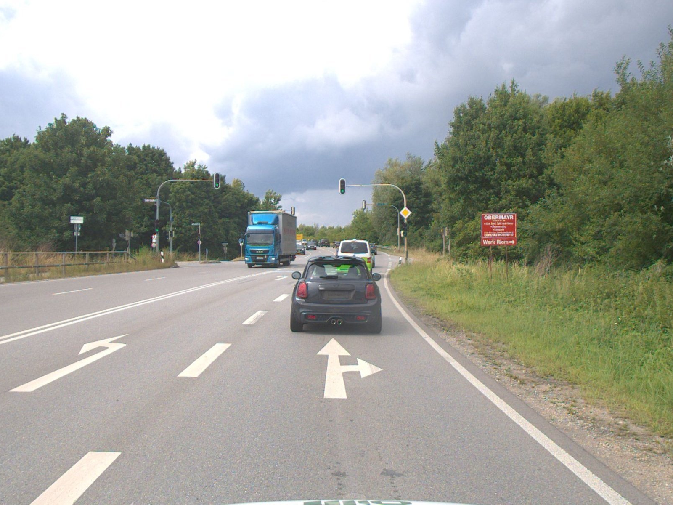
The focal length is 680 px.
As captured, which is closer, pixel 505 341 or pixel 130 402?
pixel 130 402

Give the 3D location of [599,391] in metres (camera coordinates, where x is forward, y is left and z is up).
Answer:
(7.55, -2.89, -1.46)

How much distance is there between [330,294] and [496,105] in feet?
104

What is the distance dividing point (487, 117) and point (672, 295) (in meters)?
30.9

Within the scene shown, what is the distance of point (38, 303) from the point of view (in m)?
18.1

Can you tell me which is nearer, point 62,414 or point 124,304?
point 62,414

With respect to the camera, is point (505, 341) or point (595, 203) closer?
point (505, 341)

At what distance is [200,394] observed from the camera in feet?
23.3

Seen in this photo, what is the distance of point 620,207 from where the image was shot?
66.1 feet

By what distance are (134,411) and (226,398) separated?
38.4 inches

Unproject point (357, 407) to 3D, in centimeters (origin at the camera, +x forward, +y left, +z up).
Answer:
(675, -21, -146)

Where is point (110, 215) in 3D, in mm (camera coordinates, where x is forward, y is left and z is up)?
(48213, 16181, 2515)

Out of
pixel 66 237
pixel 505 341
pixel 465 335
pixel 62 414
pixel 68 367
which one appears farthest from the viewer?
pixel 66 237

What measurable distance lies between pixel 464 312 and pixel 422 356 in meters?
6.26

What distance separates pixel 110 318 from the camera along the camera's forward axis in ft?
47.9

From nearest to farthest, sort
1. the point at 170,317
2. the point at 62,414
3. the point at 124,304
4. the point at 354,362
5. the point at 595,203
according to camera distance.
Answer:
the point at 62,414 < the point at 354,362 < the point at 170,317 < the point at 124,304 < the point at 595,203

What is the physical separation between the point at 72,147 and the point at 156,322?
39.4 meters

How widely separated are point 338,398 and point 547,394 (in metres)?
2.32

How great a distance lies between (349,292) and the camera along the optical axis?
12.2 m

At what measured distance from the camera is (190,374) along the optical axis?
8324 mm

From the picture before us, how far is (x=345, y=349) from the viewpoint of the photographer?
1069 cm

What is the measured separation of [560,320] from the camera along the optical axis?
12.9 m

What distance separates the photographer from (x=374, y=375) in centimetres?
850
